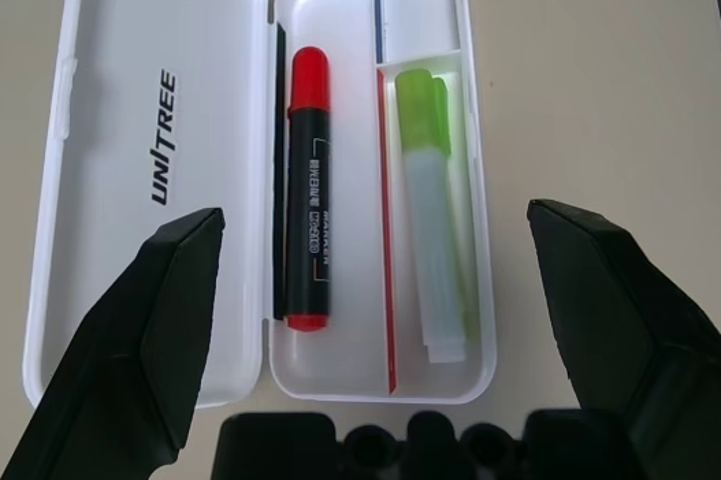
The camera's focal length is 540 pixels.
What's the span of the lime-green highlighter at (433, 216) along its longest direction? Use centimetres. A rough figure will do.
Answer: 11 centimetres
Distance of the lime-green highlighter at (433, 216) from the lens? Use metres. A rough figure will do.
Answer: 0.20 metres
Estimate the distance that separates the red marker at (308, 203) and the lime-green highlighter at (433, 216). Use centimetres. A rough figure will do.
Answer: 5 centimetres
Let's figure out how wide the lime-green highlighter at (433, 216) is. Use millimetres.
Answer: 16 millimetres
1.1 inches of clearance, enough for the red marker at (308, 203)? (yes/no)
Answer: Yes
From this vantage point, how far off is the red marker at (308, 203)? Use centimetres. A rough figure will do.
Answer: 22 centimetres
